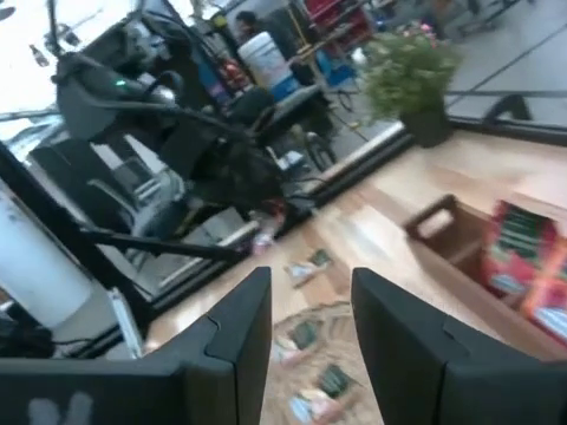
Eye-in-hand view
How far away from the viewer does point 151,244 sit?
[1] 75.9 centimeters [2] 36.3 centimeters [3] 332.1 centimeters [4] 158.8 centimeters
1

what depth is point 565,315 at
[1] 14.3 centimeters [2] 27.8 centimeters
2

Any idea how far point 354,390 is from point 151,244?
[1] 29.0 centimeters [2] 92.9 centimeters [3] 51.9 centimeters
3

